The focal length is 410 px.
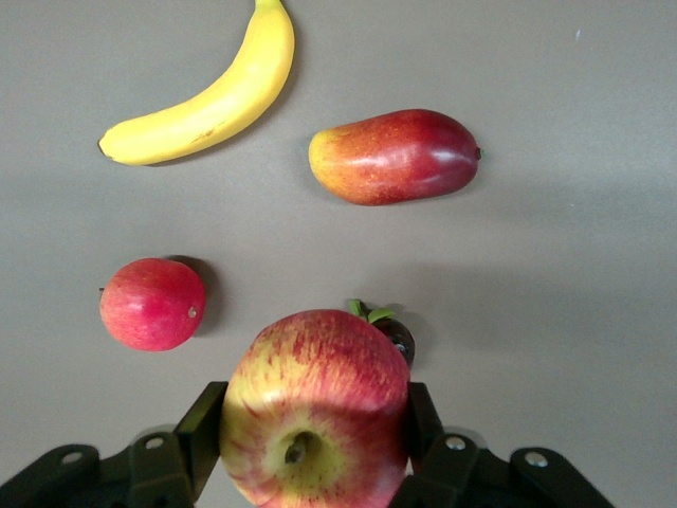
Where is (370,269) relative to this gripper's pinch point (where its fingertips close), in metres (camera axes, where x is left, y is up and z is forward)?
(-0.035, 0.053, 0.187)

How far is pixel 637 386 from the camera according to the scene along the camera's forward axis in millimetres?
344

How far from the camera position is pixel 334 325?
0.149 meters

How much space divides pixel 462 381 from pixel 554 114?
0.757ft

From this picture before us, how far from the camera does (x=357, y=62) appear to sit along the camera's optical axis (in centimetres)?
32.0

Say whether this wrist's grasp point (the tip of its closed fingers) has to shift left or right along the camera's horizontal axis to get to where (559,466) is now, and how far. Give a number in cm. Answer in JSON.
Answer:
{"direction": "right", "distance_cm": 6.4}

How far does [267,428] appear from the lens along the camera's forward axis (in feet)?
0.422

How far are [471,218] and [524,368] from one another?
14.0 cm

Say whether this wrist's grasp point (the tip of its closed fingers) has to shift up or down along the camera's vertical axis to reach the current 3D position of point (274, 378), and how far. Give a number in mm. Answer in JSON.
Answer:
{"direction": "up", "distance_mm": 24}

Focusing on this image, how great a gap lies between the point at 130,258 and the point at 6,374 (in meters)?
0.197

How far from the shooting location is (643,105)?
0.301m

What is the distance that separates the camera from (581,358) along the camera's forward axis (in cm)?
34.4

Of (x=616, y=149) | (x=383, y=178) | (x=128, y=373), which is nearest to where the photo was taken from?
(x=383, y=178)

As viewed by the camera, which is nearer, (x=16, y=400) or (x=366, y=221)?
(x=366, y=221)

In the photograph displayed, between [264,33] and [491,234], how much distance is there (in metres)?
0.232

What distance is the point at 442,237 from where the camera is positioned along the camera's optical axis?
1.110 feet

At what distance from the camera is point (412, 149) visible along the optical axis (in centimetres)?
27.2

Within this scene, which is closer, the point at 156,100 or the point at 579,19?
the point at 579,19

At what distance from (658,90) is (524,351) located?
22.3 centimetres

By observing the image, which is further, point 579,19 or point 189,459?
point 579,19

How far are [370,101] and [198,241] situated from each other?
7.53 inches

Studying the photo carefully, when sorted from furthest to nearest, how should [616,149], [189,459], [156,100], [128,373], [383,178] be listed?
[128,373] > [156,100] > [616,149] > [383,178] > [189,459]

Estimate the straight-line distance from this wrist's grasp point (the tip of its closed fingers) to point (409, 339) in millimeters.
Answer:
172

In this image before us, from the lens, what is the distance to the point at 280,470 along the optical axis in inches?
5.23

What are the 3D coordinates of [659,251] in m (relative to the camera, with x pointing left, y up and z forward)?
(-0.250, 0.006, 0.320)

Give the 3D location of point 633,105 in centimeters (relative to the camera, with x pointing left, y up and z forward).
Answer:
(-21.6, 11.4, 30.2)

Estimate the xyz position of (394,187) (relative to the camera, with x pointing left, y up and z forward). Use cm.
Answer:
(-3.6, 4.9, 28.4)
